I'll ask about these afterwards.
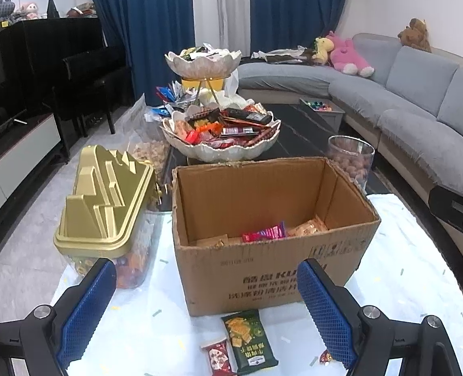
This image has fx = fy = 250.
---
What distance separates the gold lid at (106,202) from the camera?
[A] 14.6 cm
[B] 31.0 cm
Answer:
B
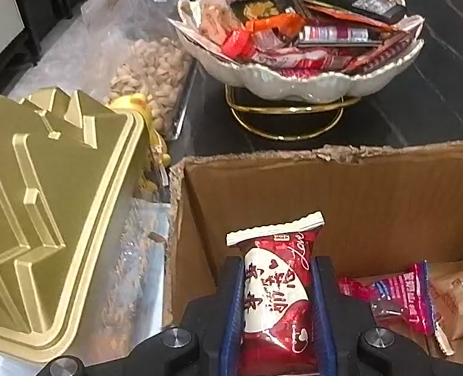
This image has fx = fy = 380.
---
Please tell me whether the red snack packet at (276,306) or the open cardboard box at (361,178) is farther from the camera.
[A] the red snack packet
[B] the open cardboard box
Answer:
B
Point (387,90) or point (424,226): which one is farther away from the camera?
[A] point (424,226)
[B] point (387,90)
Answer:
B
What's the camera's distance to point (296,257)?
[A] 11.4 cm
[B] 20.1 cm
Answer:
A
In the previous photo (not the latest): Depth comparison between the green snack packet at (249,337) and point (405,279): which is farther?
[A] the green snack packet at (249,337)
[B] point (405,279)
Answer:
B
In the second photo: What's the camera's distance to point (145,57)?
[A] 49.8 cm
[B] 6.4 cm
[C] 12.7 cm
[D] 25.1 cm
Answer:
A
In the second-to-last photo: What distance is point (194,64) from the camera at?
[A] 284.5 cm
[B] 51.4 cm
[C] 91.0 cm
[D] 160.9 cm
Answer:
B
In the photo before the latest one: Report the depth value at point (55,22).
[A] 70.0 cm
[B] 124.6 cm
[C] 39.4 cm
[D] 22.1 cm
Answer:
B
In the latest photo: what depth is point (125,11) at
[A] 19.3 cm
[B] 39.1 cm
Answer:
B
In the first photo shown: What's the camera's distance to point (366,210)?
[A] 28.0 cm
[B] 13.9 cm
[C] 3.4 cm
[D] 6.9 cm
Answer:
A
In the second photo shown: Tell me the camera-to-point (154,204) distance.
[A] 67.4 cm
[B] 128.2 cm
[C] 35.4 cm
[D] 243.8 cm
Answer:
C
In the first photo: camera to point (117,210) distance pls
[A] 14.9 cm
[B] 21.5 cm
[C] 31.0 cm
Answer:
C
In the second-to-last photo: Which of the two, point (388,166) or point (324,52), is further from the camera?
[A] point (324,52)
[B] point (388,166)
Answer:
A
